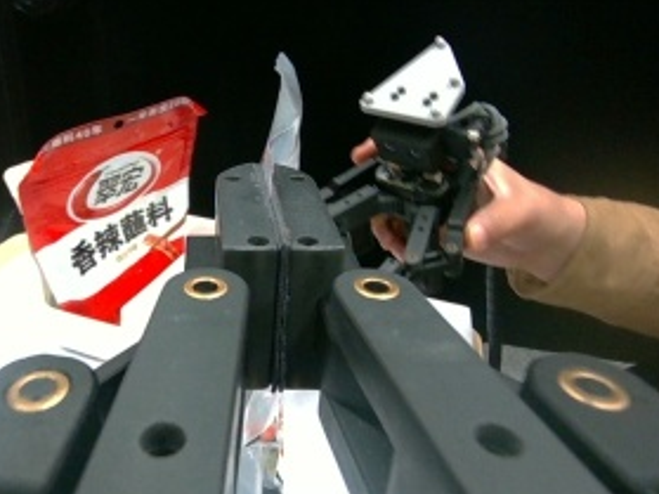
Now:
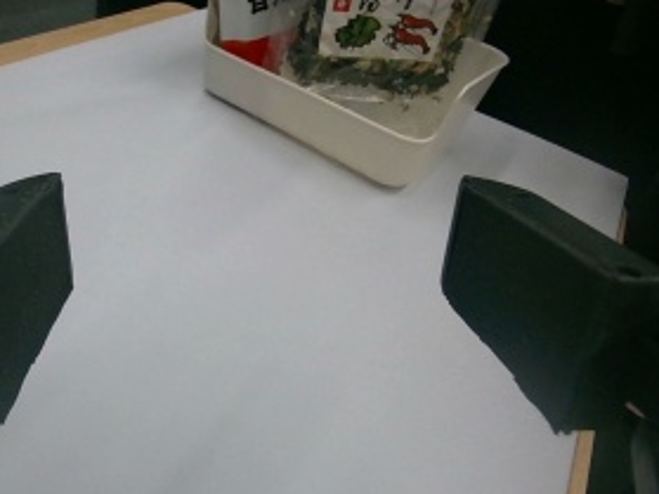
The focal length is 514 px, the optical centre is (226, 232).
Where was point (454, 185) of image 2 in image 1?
hidden
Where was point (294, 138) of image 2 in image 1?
hidden
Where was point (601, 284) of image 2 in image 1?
on the gripper
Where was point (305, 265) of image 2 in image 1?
out of view
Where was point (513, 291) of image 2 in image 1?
on the gripper
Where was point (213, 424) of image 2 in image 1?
out of view
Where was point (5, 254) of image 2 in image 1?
on the gripper
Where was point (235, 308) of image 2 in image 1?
out of view
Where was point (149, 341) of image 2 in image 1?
out of view
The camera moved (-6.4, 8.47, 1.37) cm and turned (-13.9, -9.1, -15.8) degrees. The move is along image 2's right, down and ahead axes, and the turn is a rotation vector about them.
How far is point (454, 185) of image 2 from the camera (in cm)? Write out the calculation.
Same point in image 1: hidden, so can't triangulate
Depth by eye ≈ 43.7 cm
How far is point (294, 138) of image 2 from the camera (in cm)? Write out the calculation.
Same point in image 1: hidden, so can't triangulate
Depth by eye ≈ 44.1 cm
